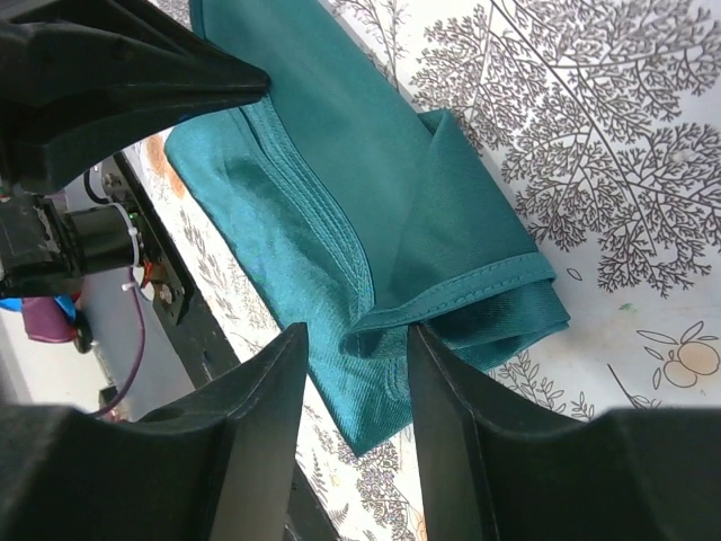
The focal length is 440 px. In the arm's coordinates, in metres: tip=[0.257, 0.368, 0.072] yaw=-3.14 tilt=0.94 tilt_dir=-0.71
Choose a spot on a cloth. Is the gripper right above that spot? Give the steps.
Cloth: at (356, 205)
Where the gripper would land: (373, 325)
Gap right in the image ≈ -0.049 m
Gap up in the image ≈ 0.032 m
Image right, in the arm's axes = (cos(yaw), sin(yaw)) = (cos(-3.14), sin(-3.14)) = (-1.000, -0.002)
Image up, in the arm's axes = (-sin(yaw), cos(yaw)) = (0.002, -1.000)
Move = gap right · image right + gap up · image up = -0.049 · (-1.000, -0.002) + 0.032 · (0.002, -1.000) = (0.049, -0.032) m
Target = tip + move = (0.257, 0.368) + (0.049, -0.032) = (0.306, 0.336) m
Length of the move = √(0.049² + (-0.032)²) = 0.059 m
Lined up (within 0.02 m)? 0.059 ≥ 0.02, so no
